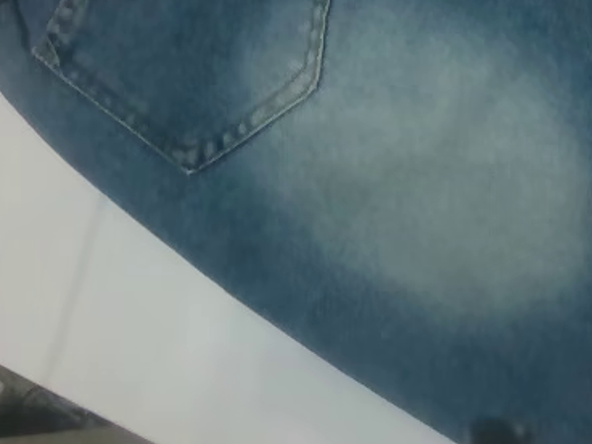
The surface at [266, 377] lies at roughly 15.7 inches from the camera.
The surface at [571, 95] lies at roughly 12.7 inches from the camera.
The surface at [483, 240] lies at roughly 13.4 inches from the camera.
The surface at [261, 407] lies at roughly 15.7 inches from the camera.
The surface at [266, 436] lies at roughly 15.6 inches from the camera.
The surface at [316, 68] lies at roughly 14.4 inches from the camera.
